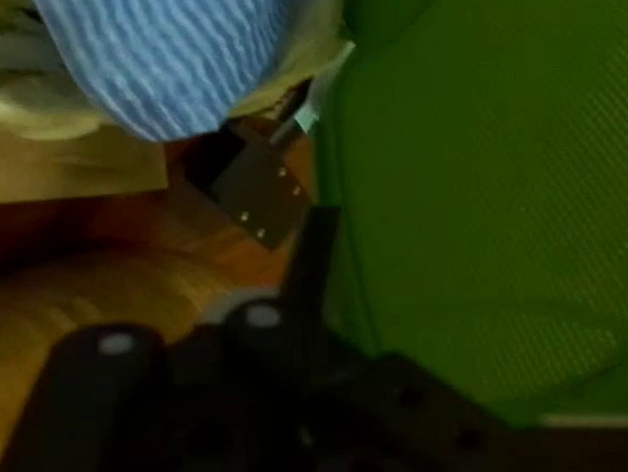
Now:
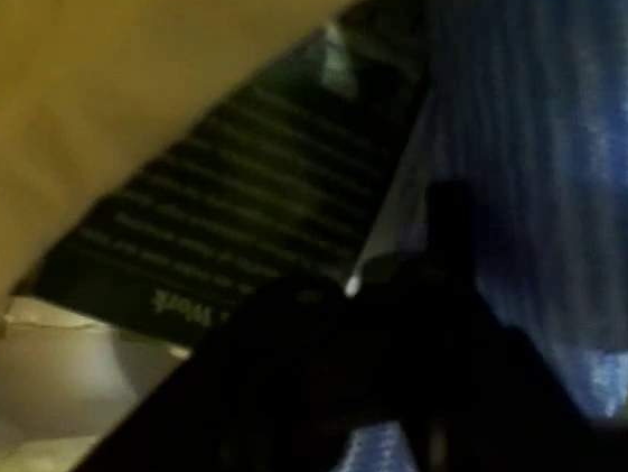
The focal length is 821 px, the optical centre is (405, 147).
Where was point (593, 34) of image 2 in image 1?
out of view
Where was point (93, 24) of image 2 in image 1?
out of view
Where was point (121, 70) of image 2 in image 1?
out of view
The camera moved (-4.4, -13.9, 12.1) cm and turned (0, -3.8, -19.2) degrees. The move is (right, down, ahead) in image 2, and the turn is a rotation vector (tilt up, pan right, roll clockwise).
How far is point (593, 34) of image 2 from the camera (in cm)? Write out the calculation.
Match in image 1: out of view, so can't triangulate
Depth ~ 12.2 cm
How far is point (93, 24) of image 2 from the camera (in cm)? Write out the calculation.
Match in image 1: out of view, so can't triangulate
Depth ~ 7.5 cm
